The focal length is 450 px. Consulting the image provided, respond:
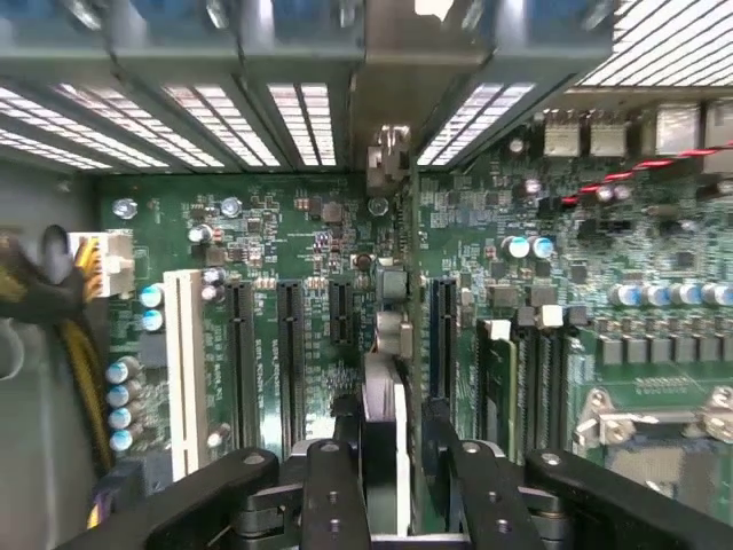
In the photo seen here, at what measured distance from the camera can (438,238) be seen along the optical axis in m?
0.18

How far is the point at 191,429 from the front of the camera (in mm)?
173

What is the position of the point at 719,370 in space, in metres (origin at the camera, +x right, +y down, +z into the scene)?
(0.152, 0.039, 0.192)

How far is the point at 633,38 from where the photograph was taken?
0.11 m

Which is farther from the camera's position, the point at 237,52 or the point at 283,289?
the point at 283,289

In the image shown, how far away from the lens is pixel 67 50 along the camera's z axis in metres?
0.07

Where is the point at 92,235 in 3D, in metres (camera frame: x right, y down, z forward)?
(-0.095, -0.016, 0.155)

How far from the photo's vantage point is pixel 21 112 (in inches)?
3.90

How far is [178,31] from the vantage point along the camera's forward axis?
0.07m

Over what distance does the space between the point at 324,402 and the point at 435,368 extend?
0.05 meters

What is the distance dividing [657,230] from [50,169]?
234 millimetres

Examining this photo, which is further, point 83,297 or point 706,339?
point 706,339

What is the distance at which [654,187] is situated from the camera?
0.18 metres

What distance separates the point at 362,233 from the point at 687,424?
161mm

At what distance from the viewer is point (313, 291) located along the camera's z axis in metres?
0.18

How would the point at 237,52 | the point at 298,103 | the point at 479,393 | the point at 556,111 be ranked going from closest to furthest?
the point at 237,52 → the point at 298,103 → the point at 556,111 → the point at 479,393

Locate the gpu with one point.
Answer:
(392, 332)

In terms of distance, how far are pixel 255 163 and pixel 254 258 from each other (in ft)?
0.13
